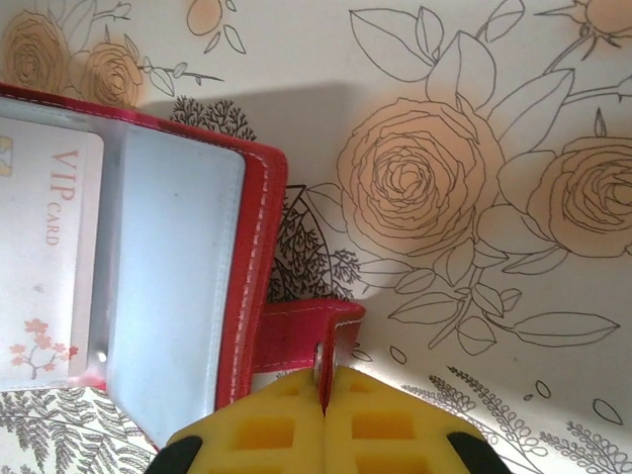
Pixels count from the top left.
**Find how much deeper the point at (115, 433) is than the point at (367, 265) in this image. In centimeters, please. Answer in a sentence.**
The point at (115, 433) sits 4.9 centimetres further back.

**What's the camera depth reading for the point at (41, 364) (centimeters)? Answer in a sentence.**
The depth is 11.6 centimetres.

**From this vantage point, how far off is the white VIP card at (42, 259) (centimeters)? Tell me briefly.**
Estimated at 10.8 centimetres.

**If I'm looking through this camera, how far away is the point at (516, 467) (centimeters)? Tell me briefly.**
Maybe 9.7 centimetres.

